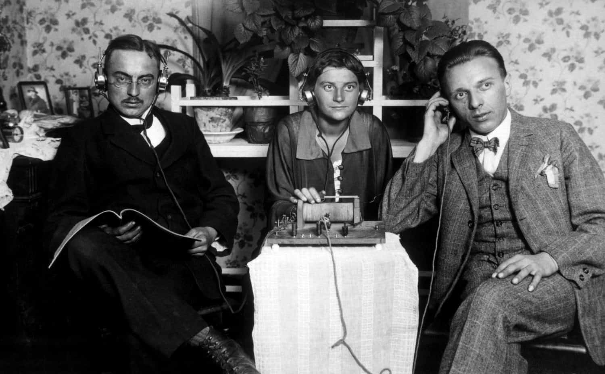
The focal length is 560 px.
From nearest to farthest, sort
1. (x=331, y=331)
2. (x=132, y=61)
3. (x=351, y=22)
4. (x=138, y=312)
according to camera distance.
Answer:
(x=331, y=331) → (x=138, y=312) → (x=132, y=61) → (x=351, y=22)

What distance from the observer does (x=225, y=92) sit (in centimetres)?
326

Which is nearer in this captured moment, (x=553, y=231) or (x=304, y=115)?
(x=553, y=231)

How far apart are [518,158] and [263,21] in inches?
59.4

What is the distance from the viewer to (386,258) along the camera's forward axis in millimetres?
1803

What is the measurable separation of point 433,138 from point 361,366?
1.09m

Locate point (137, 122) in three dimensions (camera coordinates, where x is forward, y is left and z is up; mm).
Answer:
(2689, 796, 310)

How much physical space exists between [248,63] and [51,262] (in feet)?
5.95

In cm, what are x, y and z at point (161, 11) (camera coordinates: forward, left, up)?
(365, 92, 114)

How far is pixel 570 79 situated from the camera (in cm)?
348

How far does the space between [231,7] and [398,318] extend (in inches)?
78.4

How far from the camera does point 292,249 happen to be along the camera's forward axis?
187cm

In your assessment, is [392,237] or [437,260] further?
[437,260]

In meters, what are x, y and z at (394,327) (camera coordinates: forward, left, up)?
(1.82, -0.30, -0.46)

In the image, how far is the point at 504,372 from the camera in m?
1.87

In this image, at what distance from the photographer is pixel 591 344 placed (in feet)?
6.73

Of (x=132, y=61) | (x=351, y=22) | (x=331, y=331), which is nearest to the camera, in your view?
(x=331, y=331)

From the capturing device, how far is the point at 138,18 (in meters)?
3.65

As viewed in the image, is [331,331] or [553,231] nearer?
[331,331]

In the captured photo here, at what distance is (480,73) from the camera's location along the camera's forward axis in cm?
228

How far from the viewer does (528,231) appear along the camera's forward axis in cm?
219

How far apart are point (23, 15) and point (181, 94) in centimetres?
128

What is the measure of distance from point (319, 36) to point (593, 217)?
1659 mm
